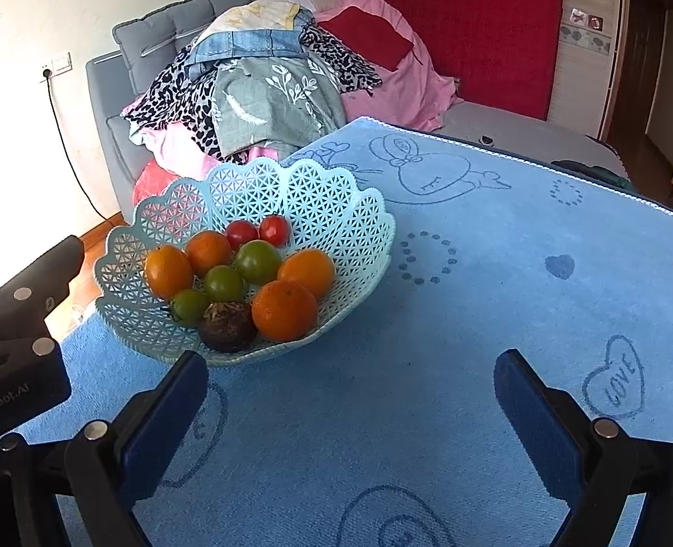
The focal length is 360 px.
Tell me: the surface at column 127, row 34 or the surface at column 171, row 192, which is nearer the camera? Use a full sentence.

Measured from the camera, the closer of the surface at column 127, row 34 and the surface at column 171, row 192 is the surface at column 171, row 192.

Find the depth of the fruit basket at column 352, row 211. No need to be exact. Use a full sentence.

The distance between the camera and the fruit basket at column 352, row 211 comes out to 0.28 m.

